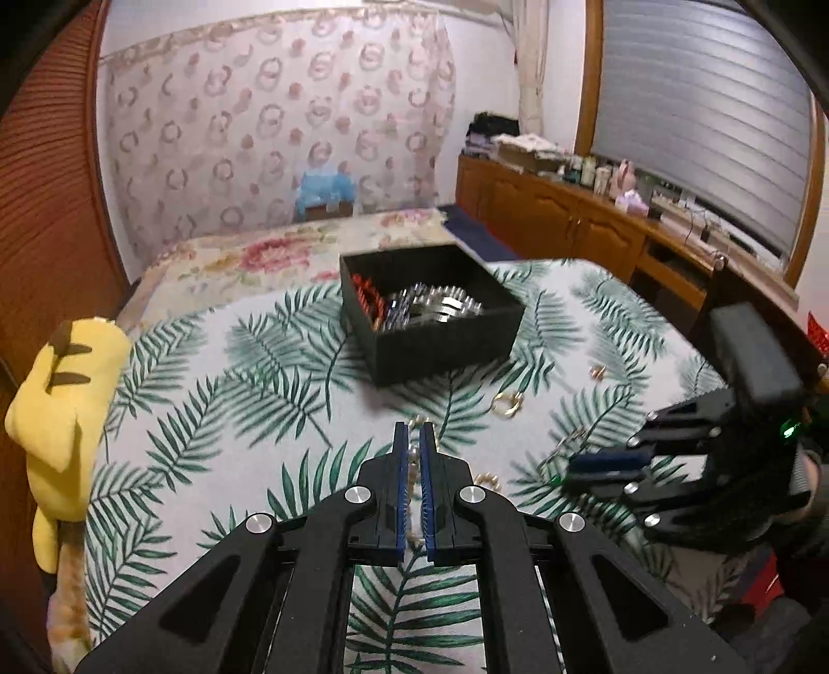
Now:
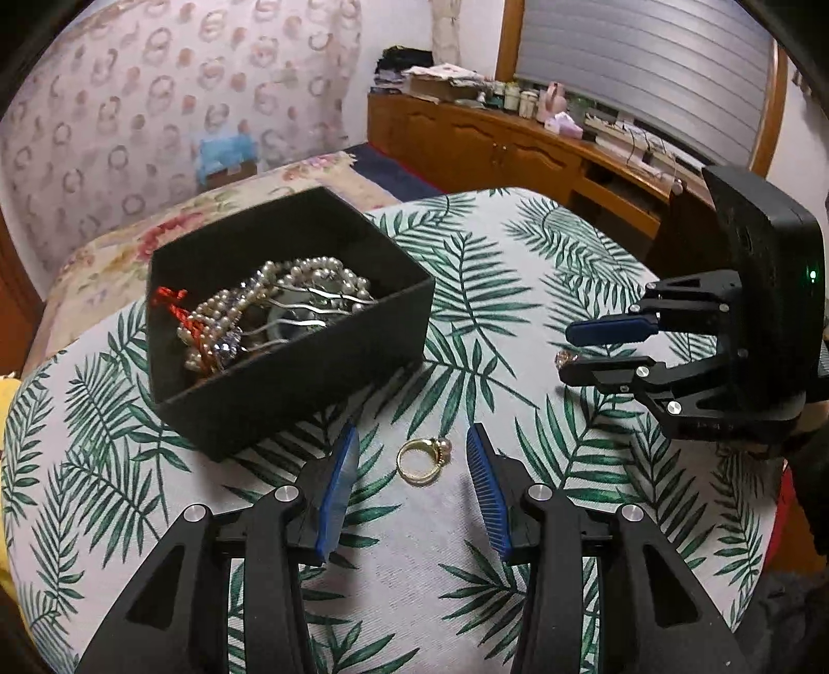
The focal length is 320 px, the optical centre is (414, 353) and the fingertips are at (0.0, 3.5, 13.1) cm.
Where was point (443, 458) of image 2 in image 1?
[518, 405]
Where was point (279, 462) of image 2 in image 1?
[421, 394]
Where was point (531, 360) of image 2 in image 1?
[576, 368]
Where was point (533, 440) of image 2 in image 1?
[570, 410]
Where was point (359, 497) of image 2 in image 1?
[467, 418]
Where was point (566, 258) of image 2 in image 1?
[609, 314]
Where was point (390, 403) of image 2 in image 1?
[489, 375]
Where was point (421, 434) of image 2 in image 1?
[506, 392]
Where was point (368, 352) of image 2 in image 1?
[480, 342]
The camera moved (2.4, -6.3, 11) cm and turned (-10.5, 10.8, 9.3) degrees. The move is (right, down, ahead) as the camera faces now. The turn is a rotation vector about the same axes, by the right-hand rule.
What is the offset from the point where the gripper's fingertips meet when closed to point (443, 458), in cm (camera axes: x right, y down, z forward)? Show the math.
In image 1: (518, 405)
Lens distortion: small
With the camera's turn undone = (518, 405) rotated by (10.5, -10.8, -9.3) degrees = (456, 333)
Parallax in y = 333 - 458 = -125 px
Pixels from centre = 333 - 353 = -20 px
Depth = (focal length × move down - pixels from centre × move ahead) / parallax = (320 × (-6.3) - (-20) × 11) / (-125) = (-2016 - (-220)) / (-125) = -1796 / (-125) = 14.4 cm
Right of the camera ≈ 1.3 cm
Down from the camera ≈ 4.9 cm
From the fingertips = (right, down, depth) - fingertips = (1.3, 4.9, 14.4) - (0.0, 3.5, 13.1) = (1.3, 1.4, 1.3) cm
Between the fingers? maybe
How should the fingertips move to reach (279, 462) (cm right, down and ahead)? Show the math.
In image 1: (421, 394)
Lens distortion: too large to triangulate
Depth ≈ 13.6 cm
Right of the camera ≈ -6.5 cm
Down from the camera ≈ 5.2 cm
From the fingertips = (right, down, depth) - fingertips = (-6.5, 5.2, 13.6) - (0.0, 3.5, 13.1) = (-6.5, 1.7, 0.5) cm
Between the fingers? no
